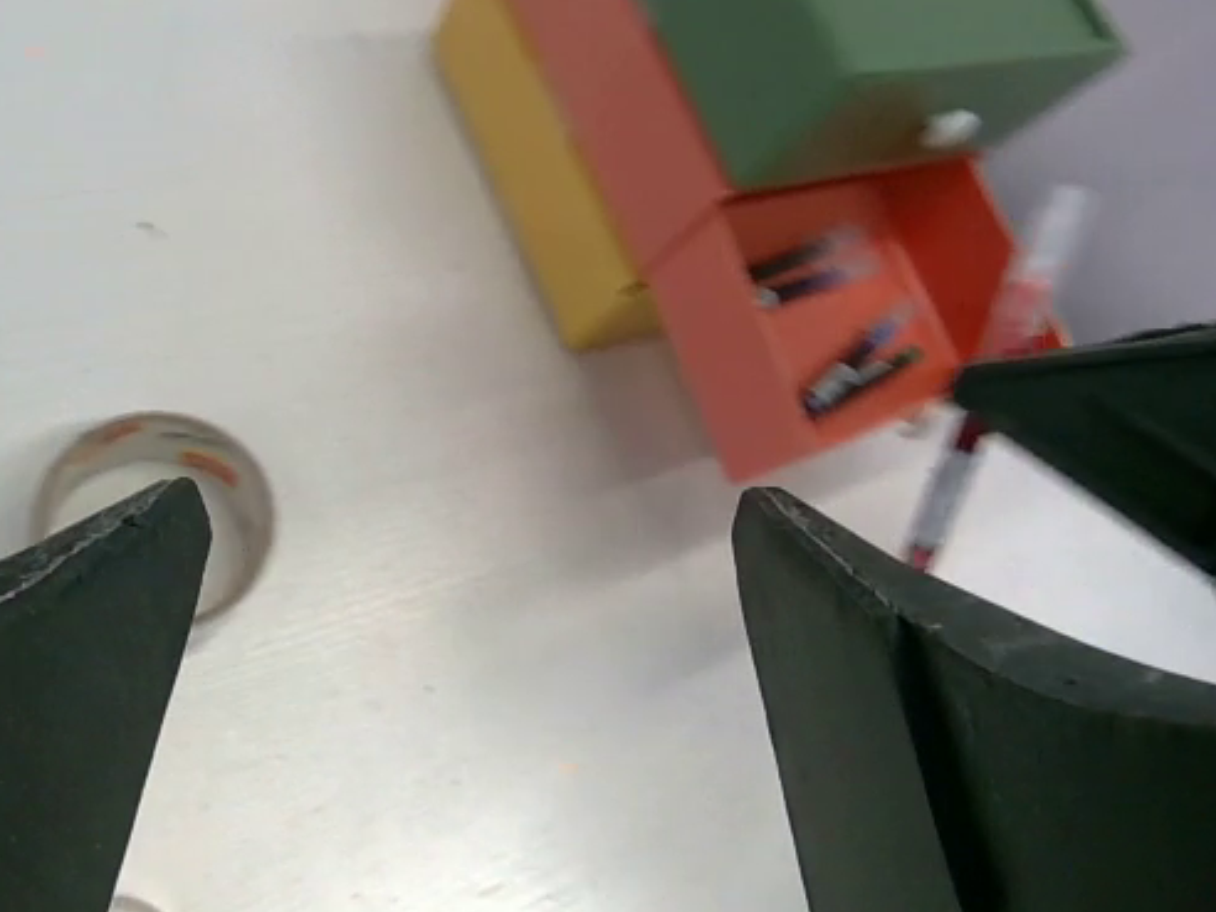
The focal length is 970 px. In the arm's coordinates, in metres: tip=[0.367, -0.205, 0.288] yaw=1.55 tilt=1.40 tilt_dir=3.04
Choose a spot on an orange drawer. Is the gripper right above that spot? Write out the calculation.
Orange drawer: at (928, 250)
Going straight down, the gripper lands at: (202, 751)
Gap right in the picture ≈ 0.321 m
Gap up in the picture ≈ 0.258 m
Picture right, in the arm's axes = (cos(yaw), sin(yaw)) = (cos(1.55), sin(1.55)) = (0.021, 1.000)
Picture up, in the arm's axes = (-sin(yaw), cos(yaw)) = (-1.000, 0.021)
Move = gap right × picture right + gap up × picture up = 0.321 × (0.021, 1.000) + 0.258 × (-1.000, 0.021) = (-0.251, 0.326) m
Target = tip + move = (0.367, -0.205) + (-0.251, 0.326) = (0.116, 0.121) m
Distance to move = √((-0.251)² + 0.326²) = 0.411 m
Lined up (within 0.02 m)? 0.411 ≥ 0.02, so no
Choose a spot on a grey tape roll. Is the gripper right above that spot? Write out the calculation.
Grey tape roll: at (181, 443)
Going straight down, the gripper lands at: (202, 751)
Gap right in the picture ≈ -0.029 m
Gap up in the picture ≈ 0.109 m
Picture right, in the arm's axes = (cos(yaw), sin(yaw)) = (cos(1.55), sin(1.55)) = (0.021, 1.000)
Picture up, in the arm's axes = (-sin(yaw), cos(yaw)) = (-1.000, 0.021)
Move = gap right × picture right + gap up × picture up = -0.029 × (0.021, 1.000) + 0.109 × (-1.000, 0.021) = (-0.110, -0.027) m
Target = tip + move = (0.367, -0.205) + (-0.110, -0.027) = (0.257, -0.232) m
Distance to move = √((-0.110)² + (-0.027)²) = 0.113 m
Lined up (within 0.02 m)? 0.113 ≥ 0.02, so no
